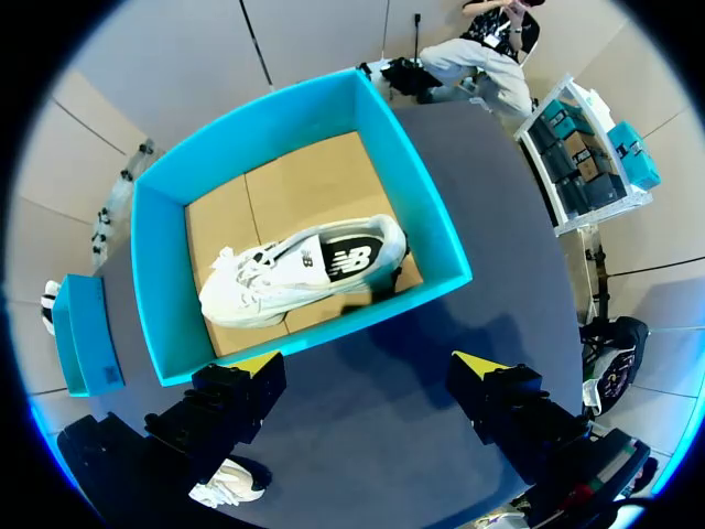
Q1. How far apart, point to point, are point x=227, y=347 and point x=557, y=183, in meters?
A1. 1.778 m

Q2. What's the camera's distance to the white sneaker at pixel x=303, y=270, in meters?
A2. 0.229 m

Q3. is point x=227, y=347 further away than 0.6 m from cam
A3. No

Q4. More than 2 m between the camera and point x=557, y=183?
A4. No

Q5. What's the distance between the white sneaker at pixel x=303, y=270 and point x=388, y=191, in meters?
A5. 0.183 m

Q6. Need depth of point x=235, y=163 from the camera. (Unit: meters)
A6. 0.304 m

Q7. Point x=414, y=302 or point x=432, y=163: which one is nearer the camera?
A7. Point x=414, y=302

